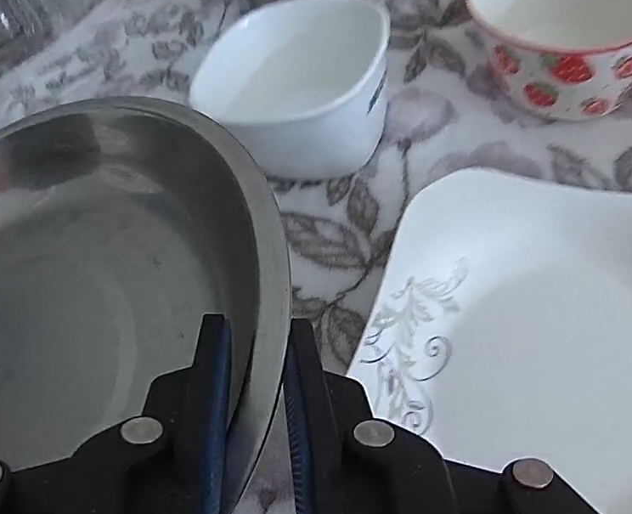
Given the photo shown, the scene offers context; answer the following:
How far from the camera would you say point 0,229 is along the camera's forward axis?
0.207 metres

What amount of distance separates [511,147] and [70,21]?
0.519m

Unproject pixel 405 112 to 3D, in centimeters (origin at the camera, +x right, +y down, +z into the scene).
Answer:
(5.5, -8.4, 30.0)

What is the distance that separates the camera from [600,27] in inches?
10.49

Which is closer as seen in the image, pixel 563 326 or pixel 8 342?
pixel 8 342

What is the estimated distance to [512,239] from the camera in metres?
0.221

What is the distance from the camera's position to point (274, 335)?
119 mm

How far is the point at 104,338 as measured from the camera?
0.165 metres

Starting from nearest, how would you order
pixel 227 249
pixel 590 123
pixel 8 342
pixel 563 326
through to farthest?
1. pixel 227 249
2. pixel 8 342
3. pixel 563 326
4. pixel 590 123

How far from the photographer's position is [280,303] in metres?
0.122

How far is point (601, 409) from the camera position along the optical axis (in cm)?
17.7

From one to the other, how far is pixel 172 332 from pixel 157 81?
0.312 m

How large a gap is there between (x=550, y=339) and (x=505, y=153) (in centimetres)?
10.8

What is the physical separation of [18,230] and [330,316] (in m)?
0.147

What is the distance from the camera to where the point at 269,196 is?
139 mm

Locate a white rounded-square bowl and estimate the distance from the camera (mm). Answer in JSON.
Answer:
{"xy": [300, 88], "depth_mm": 337}

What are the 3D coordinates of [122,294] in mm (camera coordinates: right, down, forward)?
(-66, 14, 172)

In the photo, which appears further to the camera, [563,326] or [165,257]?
[563,326]

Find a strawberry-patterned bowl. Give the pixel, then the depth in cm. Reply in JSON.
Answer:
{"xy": [567, 29], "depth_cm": 29.2}
